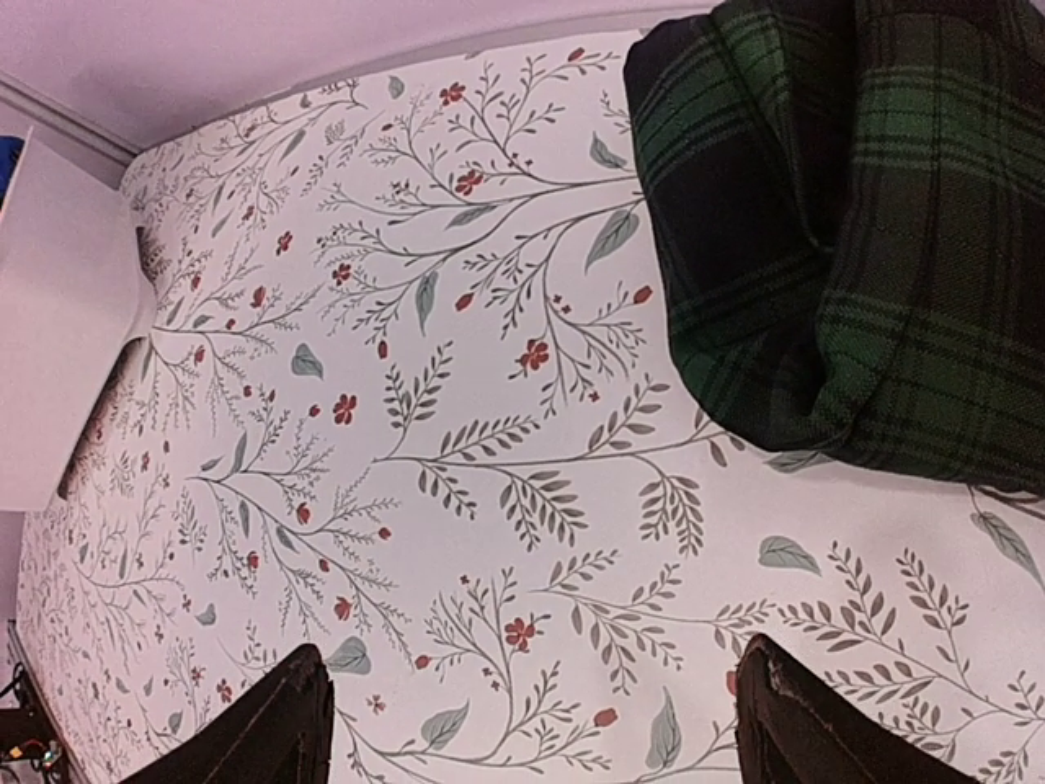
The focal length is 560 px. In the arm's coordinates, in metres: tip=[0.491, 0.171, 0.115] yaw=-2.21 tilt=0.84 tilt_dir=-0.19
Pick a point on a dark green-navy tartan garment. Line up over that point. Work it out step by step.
Dark green-navy tartan garment: at (840, 154)
Where the gripper would land: (662, 610)
Offset right in the image ~ 0.083 m
Offset up in the image ~ 0.131 m
Image right, in the arm's axes = (cos(yaw), sin(yaw)) = (cos(-2.21), sin(-2.21)) = (-0.597, -0.803)
Image up, in the arm's axes = (-sin(yaw), cos(yaw)) = (0.803, -0.597)
Move = offset right * image right + offset up * image up = 0.083 * (-0.597, -0.803) + 0.131 * (0.803, -0.597) = (0.056, -0.145) m
Goal = tip + move = (0.491, 0.171) + (0.056, -0.145) = (0.547, 0.026) m
Length of the move = sqrt(0.056**2 + (-0.145)**2) = 0.155 m
Already lined up (within 0.02 m)? 0.155 >= 0.02, so no
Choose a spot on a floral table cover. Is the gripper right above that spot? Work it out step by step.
Floral table cover: at (400, 436)
Where the gripper would land: (662, 610)
Offset right in the image ~ -0.116 m
Offset up in the image ~ 0.077 m
Image right, in the arm's axes = (cos(yaw), sin(yaw)) = (cos(-2.21), sin(-2.21)) = (-0.597, -0.803)
Image up, in the arm's axes = (-sin(yaw), cos(yaw)) = (0.803, -0.597)
Move = offset right * image right + offset up * image up = -0.116 * (-0.597, -0.803) + 0.077 * (0.803, -0.597) = (0.131, 0.047) m
Goal = tip + move = (0.491, 0.171) + (0.131, 0.047) = (0.622, 0.218) m
Length of the move = sqrt(0.131**2 + 0.047**2) = 0.139 m
Lined up (within 0.02 m)? 0.139 >= 0.02, so no
